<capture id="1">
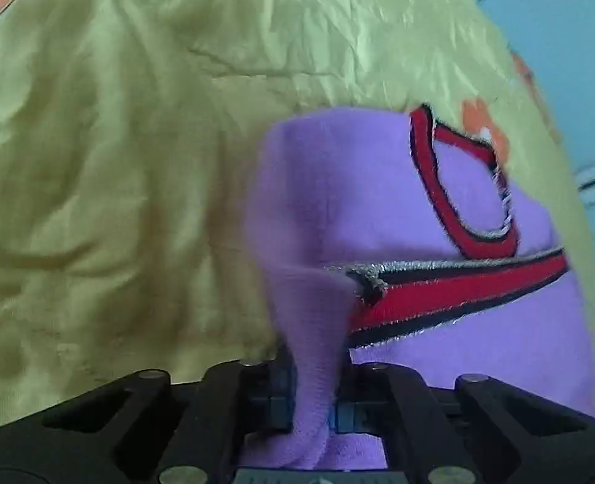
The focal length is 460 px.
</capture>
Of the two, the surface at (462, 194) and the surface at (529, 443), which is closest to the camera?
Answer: The surface at (529, 443) sits closer.
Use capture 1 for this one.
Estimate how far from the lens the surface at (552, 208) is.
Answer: I'd say 512 mm.
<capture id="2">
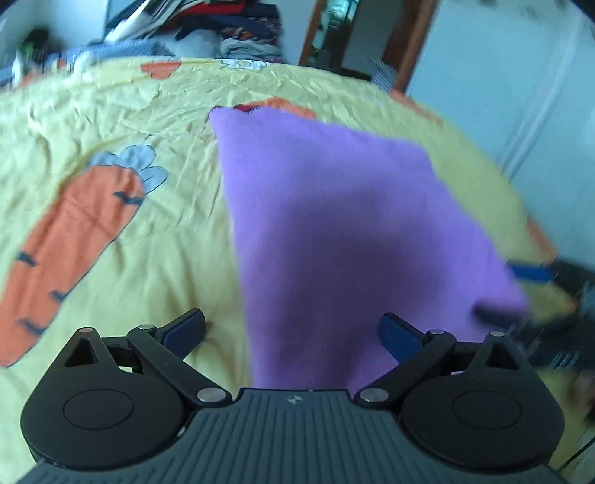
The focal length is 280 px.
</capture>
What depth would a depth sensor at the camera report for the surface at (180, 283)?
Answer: Roughly 153 mm from the viewpoint.
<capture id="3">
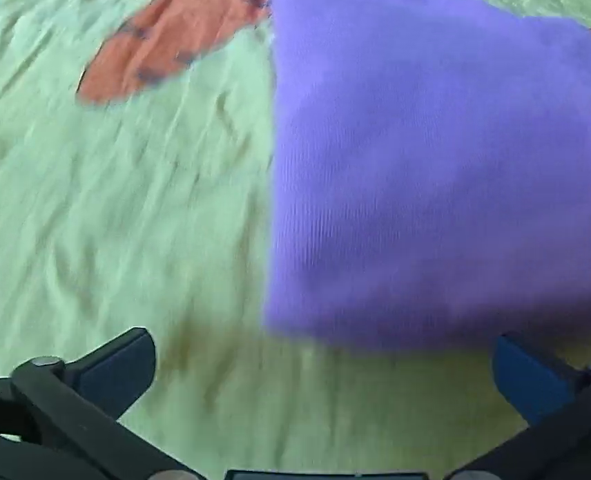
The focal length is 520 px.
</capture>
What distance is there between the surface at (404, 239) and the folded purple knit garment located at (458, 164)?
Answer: 38 mm or so.
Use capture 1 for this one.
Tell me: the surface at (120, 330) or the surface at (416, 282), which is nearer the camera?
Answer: The closer one is the surface at (120, 330).
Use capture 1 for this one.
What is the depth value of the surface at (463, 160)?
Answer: Looks like 310 mm.
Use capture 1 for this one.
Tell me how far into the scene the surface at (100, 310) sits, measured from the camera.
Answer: It's about 111 mm away.
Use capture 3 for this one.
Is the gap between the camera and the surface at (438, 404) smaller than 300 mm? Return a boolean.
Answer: True
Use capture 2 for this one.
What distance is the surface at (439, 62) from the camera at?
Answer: 951 mm.
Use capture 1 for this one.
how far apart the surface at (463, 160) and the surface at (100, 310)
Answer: Around 273 mm, point to point.
